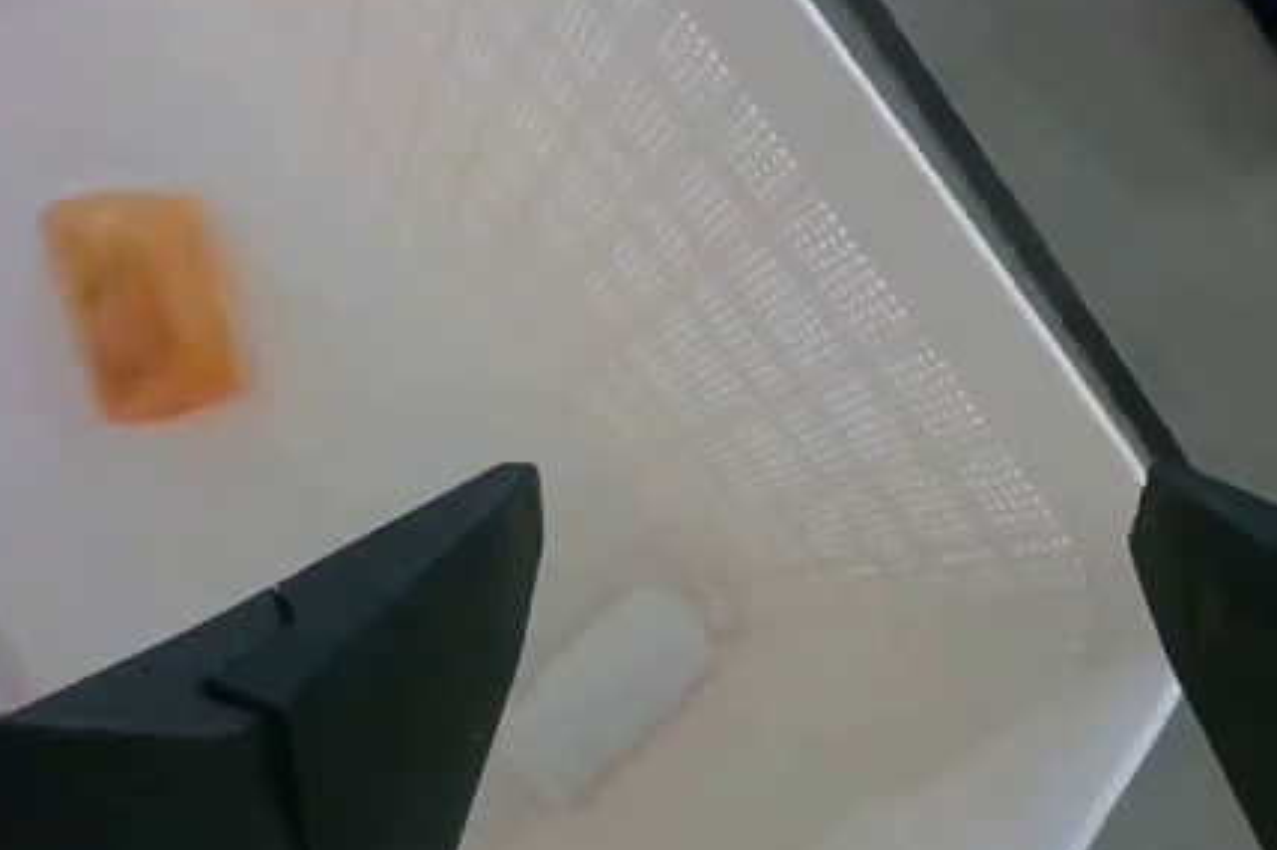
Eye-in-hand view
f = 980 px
Question: Give an estimate of the overall length of the orange container. Answer in centimetres.
Answer: 7.3 cm

Question: At what distance from the camera does the orange container appear? Answer in centimetres.
Answer: 30.1 cm

